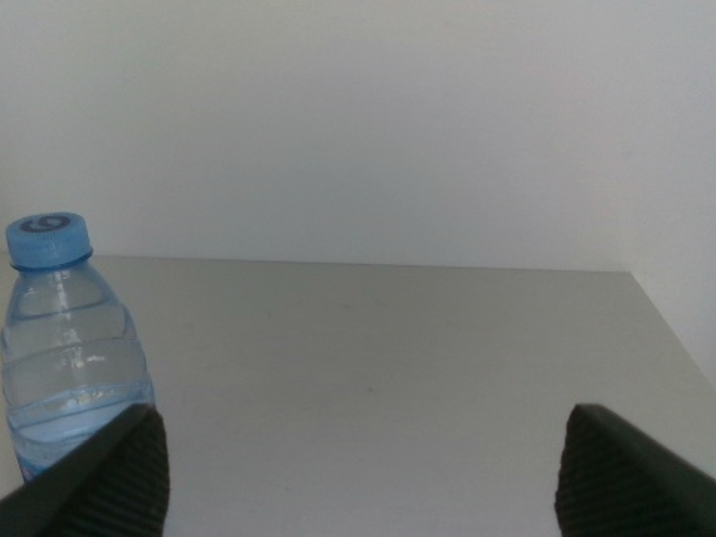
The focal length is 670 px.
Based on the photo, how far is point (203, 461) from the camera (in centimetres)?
38.6

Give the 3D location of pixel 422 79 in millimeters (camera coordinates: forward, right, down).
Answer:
(591, 56, -164)

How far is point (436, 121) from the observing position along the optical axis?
0.606 m

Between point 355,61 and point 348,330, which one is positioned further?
point 355,61

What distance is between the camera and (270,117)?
0.608 meters

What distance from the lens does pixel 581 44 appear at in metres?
0.576

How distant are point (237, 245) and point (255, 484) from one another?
0.330m

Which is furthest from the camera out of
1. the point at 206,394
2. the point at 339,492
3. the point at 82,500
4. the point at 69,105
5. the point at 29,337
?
the point at 69,105

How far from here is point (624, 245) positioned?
649mm

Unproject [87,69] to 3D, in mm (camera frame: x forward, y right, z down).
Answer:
(595, -242, -178)

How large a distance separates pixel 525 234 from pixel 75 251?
0.462 m

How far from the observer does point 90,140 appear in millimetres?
622

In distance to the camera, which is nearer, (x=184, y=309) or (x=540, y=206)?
(x=184, y=309)

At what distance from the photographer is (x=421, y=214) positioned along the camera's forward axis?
642 millimetres

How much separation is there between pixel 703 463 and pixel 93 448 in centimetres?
39.4

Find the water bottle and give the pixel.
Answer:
[70, 351]

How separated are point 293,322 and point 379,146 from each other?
184mm

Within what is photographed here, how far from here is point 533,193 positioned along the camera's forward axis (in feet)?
2.070
